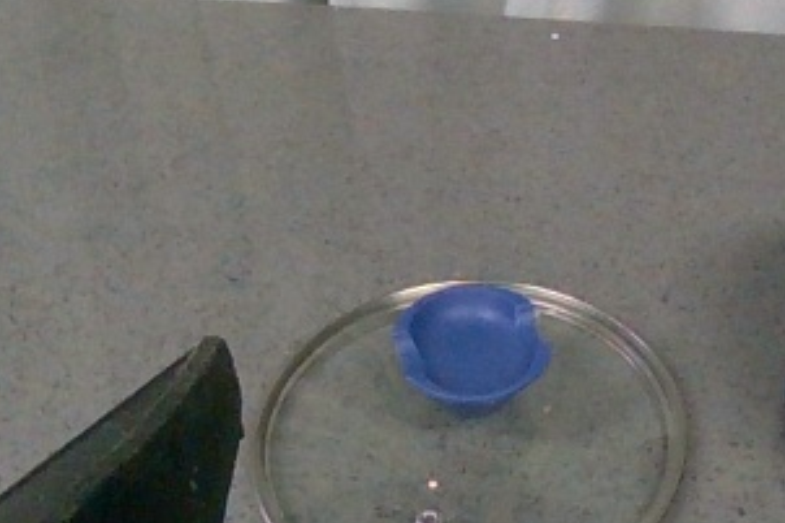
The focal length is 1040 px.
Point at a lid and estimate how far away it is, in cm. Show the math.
Location: (432, 511)
Endpoints: (258, 450), (684, 450)
Size in the image = 684 - 258 = 426 px
Physical size ≈ 16.5 cm
Depth = focal length * physical size / size in the image = 1040 * 16.5 / 426 = 40.3 cm
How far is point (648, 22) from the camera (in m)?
0.756
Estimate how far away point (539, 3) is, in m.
0.738
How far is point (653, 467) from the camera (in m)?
0.398
